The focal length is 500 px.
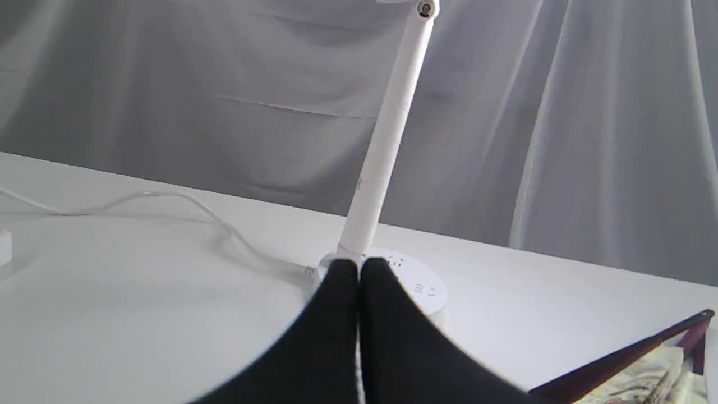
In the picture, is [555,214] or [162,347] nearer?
[162,347]

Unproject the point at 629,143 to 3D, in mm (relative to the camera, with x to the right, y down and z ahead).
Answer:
(756, -80, 1395)

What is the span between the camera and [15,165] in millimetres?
728

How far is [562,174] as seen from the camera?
4.732 feet

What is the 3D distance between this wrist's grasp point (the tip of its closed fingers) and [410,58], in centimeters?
38.5

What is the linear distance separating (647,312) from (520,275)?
0.156m

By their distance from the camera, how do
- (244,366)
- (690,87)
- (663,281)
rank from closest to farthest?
(244,366)
(663,281)
(690,87)

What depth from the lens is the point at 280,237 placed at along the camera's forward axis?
2.160 feet

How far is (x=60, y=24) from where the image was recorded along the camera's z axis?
152.4 cm

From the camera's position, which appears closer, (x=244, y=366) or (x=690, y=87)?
(x=244, y=366)

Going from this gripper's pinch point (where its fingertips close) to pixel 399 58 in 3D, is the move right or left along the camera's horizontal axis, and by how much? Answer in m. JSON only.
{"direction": "right", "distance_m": 0.042}

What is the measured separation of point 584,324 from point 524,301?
69 mm

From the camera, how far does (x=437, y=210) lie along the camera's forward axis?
152.5cm

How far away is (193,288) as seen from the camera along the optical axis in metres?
0.519

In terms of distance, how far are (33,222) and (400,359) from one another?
63.6 cm

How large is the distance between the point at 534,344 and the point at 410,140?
100.9 centimetres

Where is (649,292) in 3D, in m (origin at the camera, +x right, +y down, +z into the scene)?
(0.409, 0.165, 0.703)

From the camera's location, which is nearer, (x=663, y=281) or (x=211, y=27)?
(x=663, y=281)

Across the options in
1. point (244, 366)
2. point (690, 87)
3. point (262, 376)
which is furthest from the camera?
point (690, 87)

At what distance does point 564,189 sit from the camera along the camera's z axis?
4.748 ft

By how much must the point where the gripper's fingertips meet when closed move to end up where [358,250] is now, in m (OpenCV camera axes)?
(0.004, 0.053, 0.412)

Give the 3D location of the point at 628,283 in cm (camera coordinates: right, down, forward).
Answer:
(38.7, 15.6, 71.6)

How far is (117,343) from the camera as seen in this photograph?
42.6 cm

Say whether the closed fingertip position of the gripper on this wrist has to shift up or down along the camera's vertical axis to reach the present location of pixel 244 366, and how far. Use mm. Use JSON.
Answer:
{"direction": "down", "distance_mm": 133}

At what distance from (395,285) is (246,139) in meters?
1.504

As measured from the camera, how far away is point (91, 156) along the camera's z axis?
63.28 inches

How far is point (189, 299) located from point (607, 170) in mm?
1269
